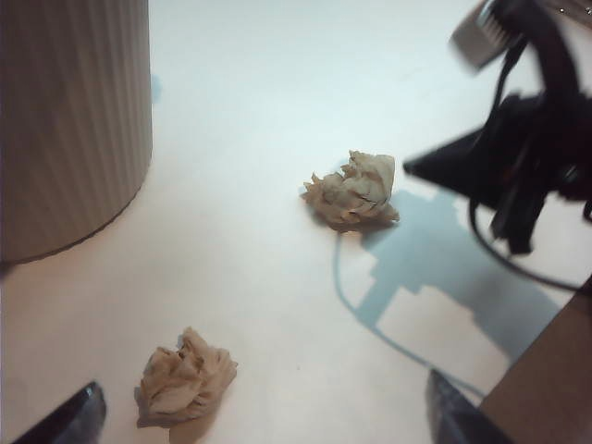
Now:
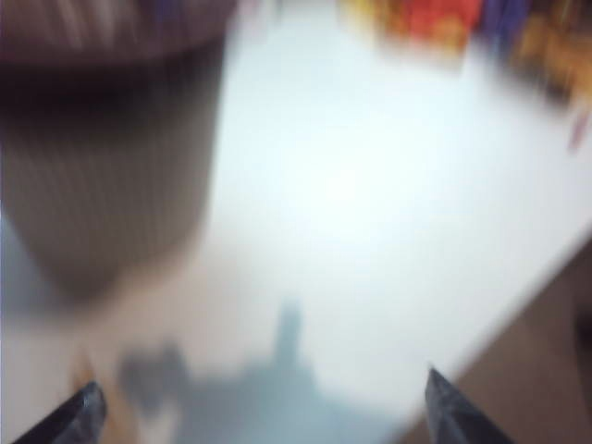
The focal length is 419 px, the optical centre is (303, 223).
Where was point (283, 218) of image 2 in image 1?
[260, 173]
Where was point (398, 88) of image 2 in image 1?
out of view
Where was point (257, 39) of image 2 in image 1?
out of view
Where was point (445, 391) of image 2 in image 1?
on the gripper
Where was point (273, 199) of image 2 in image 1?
[246, 145]
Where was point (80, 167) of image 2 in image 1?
out of view
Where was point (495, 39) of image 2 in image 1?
out of view
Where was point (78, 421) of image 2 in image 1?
on the gripper
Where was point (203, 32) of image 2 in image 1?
out of view
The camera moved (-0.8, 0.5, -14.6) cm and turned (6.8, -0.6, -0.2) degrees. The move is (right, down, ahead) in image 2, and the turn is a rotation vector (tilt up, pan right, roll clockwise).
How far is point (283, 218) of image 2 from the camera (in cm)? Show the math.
In image 1: (260, 173)
Lens distortion: small
With the camera's turn undone = (260, 173) rotated by (-6.8, 0.6, 0.2) degrees = (265, 223)
Disparity in x = 265 - 283 = -18 px
Pixels from centre = 265 - 303 = -38 px
Depth = (focal length × move right - pixels from centre × move ahead) / disparity = (419 × (-0.8) - (-38) × (-14.6)) / (-18) = (-335.2 - 554.8) / (-18) = -890 / (-18) = 49.4 cm
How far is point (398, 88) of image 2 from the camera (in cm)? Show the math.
In image 1: out of view, so can't triangulate
Depth ≈ 70.5 cm
